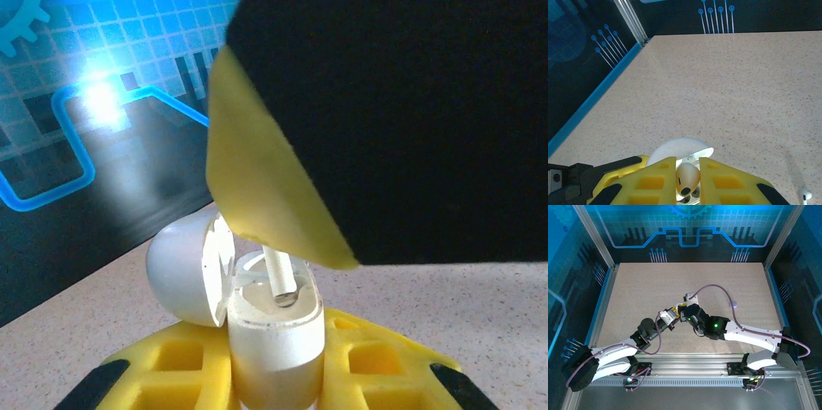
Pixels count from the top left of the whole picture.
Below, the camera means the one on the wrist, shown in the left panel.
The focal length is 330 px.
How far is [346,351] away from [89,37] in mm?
628

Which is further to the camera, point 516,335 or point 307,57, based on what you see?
point 516,335

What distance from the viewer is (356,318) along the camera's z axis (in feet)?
0.25

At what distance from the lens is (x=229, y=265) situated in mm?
84

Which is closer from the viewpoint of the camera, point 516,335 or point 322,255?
point 322,255

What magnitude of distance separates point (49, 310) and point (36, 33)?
412 mm

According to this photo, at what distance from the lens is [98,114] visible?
55.1cm

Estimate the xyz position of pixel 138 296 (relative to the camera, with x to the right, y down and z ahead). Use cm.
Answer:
(-19.7, 13.4, 48.5)

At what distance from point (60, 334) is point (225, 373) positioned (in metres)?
0.50

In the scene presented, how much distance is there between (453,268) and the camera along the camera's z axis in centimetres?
39.0

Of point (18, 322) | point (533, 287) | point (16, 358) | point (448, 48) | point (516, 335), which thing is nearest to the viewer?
point (448, 48)

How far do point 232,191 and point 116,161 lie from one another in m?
0.59

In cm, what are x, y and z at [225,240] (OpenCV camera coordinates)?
(-1.3, 1.0, 8.6)

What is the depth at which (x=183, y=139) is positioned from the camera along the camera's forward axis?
668 millimetres

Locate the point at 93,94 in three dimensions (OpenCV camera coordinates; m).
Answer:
(-0.297, -0.181, 0.541)

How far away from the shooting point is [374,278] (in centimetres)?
40.6

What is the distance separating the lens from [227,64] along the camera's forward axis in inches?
1.71

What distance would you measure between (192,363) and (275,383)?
1.9 cm

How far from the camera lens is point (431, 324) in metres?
0.33

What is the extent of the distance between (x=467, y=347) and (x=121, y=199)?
1.831 ft

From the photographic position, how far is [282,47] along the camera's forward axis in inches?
1.54

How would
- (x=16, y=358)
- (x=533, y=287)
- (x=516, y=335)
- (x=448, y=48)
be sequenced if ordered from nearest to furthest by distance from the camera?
1. (x=448, y=48)
2. (x=516, y=335)
3. (x=533, y=287)
4. (x=16, y=358)

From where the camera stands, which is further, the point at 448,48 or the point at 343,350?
the point at 343,350
